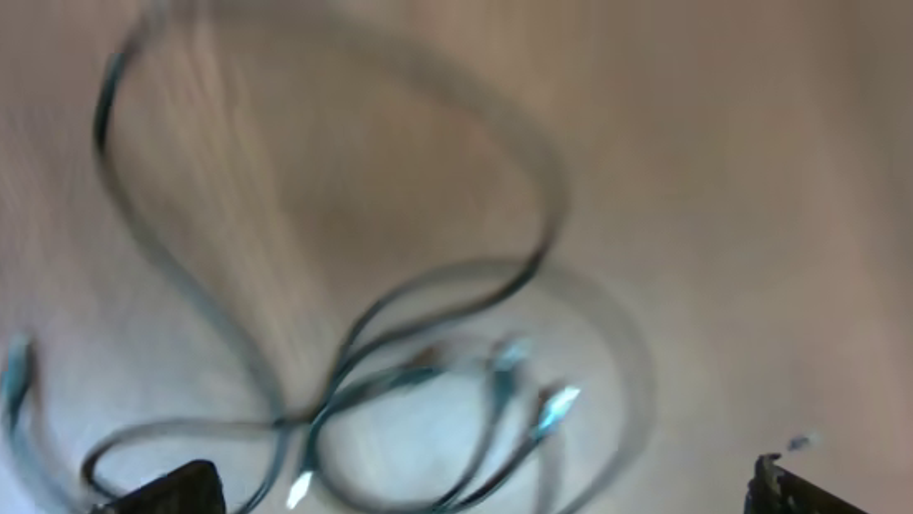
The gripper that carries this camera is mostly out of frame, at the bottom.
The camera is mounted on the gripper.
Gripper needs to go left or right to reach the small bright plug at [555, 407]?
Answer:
right
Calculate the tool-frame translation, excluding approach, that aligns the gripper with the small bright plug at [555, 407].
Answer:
right: 4.4 cm / down: 14.1 cm
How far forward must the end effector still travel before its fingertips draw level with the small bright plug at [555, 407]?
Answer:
20.9 cm
